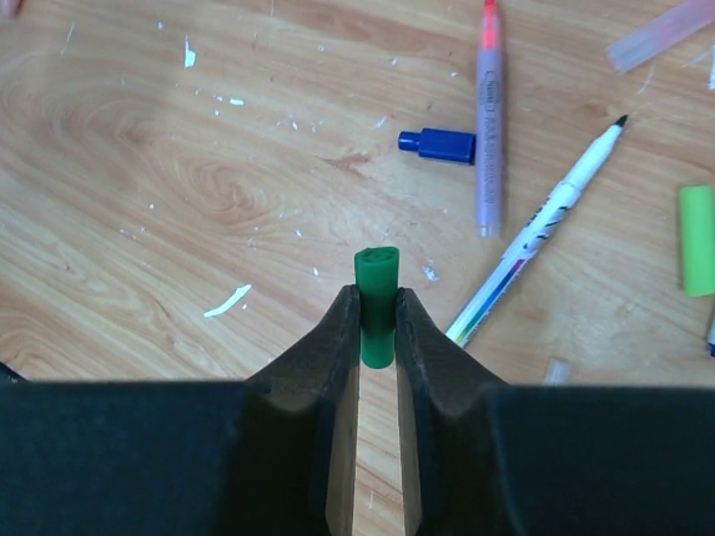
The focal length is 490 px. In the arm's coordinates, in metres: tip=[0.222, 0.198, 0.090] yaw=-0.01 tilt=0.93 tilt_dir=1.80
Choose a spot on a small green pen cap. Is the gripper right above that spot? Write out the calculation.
Small green pen cap: pixel (374, 264)
Where the gripper would land: (421, 280)
Gap right in the image ≈ 0.009 m (measured in the arm's xy plane; from this camera angle, the point appears left of the landing spot)
Gap up in the image ≈ 0.011 m
Image right, in the arm's axes = (cos(yaw), sin(yaw)) = (cos(-0.01), sin(-0.01)) = (1.000, -0.010)
Image up, in the arm's axes = (-sin(yaw), cos(yaw)) = (0.010, 1.000)
Move = gap right × image right + gap up × image up = 0.009 × (1.000, -0.010) + 0.011 × (0.010, 1.000) = (0.009, 0.011) m
Target = tip + move = (0.222, 0.198) + (0.009, 0.011) = (0.231, 0.209) m
Distance to move = √(0.009² + 0.011²) = 0.014 m
Lined up (within 0.02 m)? 0.014 < 0.02, so yes
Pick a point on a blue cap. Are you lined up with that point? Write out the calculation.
Blue cap: pixel (438, 143)
Where the gripper would land: (421, 280)
Gap right in the image ≈ 0.010 m
Gap up in the image ≈ 0.061 m
Image right, in the arm's axes = (cos(yaw), sin(yaw)) = (cos(-0.01), sin(-0.01)) = (1.000, -0.010)
Image up, in the arm's axes = (-sin(yaw), cos(yaw)) = (0.010, 1.000)
Move = gap right × image right + gap up × image up = 0.010 × (1.000, -0.010) + 0.061 × (0.010, 1.000) = (0.011, 0.061) m
Target = tip + move = (0.222, 0.198) + (0.011, 0.061) = (0.233, 0.259) m
Distance to move = √(0.011² + 0.061²) = 0.062 m
Lined up (within 0.02 m)? 0.062 ≥ 0.02, so no
